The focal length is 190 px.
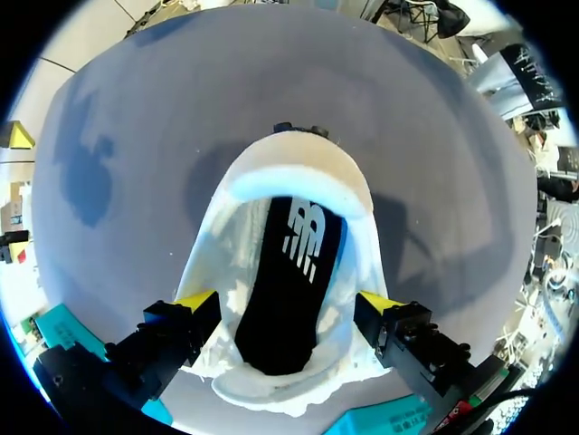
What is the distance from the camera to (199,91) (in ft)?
0.502

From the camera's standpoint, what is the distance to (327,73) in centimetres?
15.3

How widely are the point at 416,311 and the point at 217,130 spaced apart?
202 millimetres

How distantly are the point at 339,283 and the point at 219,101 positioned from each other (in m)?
0.194

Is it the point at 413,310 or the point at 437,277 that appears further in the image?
the point at 437,277

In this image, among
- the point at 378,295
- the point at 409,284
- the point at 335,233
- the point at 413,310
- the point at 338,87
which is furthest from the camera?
the point at 409,284

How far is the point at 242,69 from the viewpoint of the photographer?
5.94 inches

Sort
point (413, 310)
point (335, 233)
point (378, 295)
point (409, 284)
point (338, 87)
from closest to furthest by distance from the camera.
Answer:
1. point (413, 310)
2. point (378, 295)
3. point (335, 233)
4. point (338, 87)
5. point (409, 284)

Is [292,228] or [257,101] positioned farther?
[257,101]

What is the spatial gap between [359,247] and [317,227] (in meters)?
0.046

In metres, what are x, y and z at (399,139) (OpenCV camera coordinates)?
(0.117, -0.087, 0.163)

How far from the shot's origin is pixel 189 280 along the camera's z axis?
0.275ft

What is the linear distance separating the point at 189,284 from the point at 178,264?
114mm

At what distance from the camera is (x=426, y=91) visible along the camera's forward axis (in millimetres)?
154

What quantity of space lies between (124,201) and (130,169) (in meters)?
0.039

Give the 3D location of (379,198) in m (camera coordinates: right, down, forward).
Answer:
(0.089, -0.023, 0.170)

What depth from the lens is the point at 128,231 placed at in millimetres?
170

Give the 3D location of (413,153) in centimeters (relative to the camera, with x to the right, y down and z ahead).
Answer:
(13.6, -7.4, 16.5)

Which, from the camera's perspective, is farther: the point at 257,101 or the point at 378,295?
the point at 257,101

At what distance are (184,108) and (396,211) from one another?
0.247 m

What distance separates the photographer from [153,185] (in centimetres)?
16.5

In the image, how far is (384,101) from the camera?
0.157 metres

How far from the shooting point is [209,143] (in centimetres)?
16.1
